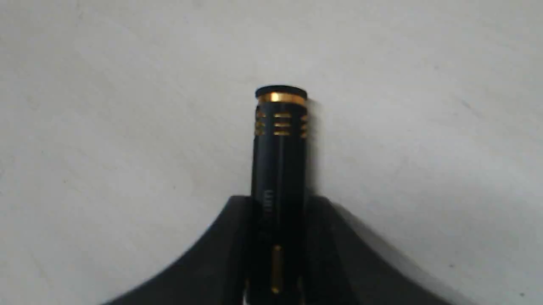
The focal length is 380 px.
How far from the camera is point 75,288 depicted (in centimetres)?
15.0

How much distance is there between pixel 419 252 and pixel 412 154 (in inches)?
1.07

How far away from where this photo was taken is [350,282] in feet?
0.227

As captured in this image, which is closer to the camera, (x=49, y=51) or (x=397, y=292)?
(x=397, y=292)

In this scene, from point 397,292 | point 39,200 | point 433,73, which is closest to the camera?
point 397,292

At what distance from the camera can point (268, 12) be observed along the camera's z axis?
13.6 cm

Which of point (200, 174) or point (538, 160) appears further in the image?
point (200, 174)

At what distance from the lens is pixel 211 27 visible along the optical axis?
0.474 feet

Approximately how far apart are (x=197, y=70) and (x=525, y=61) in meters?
0.105

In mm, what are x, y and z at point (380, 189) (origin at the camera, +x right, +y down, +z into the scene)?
(32, 14, 111)

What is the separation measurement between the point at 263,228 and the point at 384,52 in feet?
0.217

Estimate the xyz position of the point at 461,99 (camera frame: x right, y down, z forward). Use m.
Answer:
(0.053, -0.012, 0.107)

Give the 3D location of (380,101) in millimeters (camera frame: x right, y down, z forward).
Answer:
(33, -12, 115)

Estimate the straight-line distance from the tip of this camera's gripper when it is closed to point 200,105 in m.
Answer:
0.053

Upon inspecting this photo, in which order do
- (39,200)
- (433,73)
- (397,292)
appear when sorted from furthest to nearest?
(39,200)
(433,73)
(397,292)

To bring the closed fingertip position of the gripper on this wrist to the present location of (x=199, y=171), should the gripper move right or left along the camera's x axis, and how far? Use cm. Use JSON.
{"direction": "left", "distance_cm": 2.8}

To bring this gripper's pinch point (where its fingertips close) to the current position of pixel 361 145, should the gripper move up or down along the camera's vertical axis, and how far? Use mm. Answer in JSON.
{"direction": "up", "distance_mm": 26}

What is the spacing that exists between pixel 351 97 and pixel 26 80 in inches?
6.13

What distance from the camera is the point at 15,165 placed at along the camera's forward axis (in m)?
0.176

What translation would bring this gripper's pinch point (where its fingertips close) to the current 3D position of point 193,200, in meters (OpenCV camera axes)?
(-0.030, -0.006, 0.015)

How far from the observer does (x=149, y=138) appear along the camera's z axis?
14.8cm

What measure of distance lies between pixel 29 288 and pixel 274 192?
0.126 m

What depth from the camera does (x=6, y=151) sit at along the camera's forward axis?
0.180 meters

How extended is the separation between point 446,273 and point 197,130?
9.2 cm

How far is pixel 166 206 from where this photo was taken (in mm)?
139

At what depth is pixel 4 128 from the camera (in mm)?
183

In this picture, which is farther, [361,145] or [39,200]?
[39,200]
